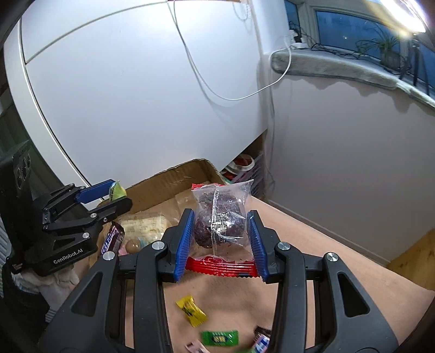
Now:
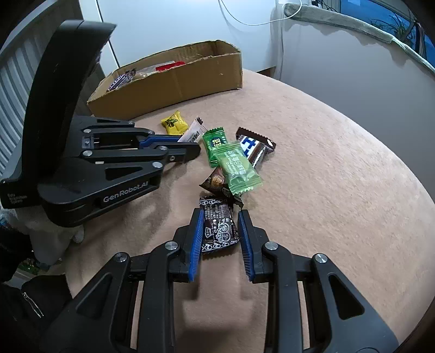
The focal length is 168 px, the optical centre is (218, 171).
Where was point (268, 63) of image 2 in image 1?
[258, 131]
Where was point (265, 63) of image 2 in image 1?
[255, 133]
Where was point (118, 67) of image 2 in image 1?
hidden
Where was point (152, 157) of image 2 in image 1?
moved
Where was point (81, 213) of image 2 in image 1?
on the gripper
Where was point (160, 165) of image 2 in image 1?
moved
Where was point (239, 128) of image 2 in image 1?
[255, 328]
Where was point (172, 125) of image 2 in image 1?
[191, 315]
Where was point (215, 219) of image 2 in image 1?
out of view
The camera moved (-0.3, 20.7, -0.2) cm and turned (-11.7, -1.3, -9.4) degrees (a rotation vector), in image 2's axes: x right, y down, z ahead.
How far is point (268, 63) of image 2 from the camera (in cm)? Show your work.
Match in image 1: (258, 131)
Lens distortion: too large to triangulate
Depth by eye: about 59.4 cm
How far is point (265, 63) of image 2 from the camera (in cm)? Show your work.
Match in image 1: (255, 133)
Lens distortion: too large to triangulate
Depth by eye: about 58.8 cm
